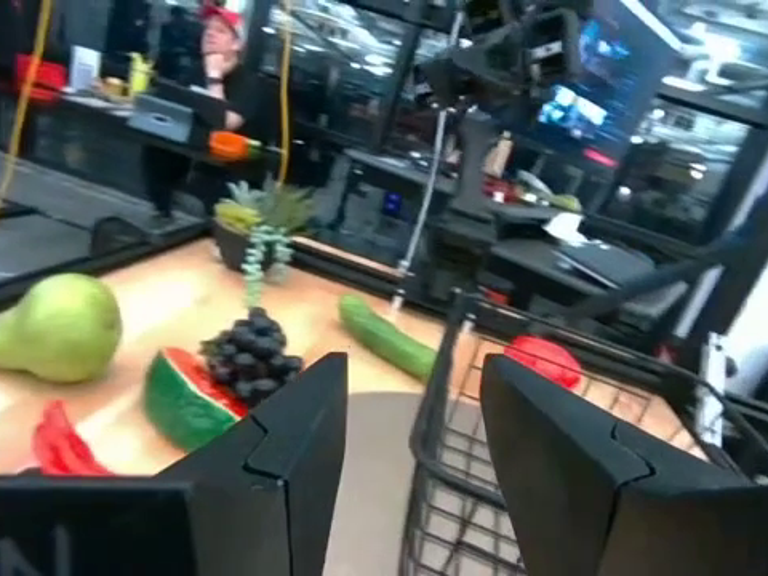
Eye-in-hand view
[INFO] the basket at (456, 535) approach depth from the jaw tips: 0.189 m
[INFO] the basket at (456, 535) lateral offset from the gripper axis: 0.052 m to the right
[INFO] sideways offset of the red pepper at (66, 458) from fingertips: 0.174 m to the left
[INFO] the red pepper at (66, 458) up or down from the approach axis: down
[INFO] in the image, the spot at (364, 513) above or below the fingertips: below
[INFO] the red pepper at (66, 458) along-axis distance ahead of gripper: 0.134 m
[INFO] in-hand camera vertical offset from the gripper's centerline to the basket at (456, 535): 0.230 m down
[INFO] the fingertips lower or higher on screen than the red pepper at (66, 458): higher
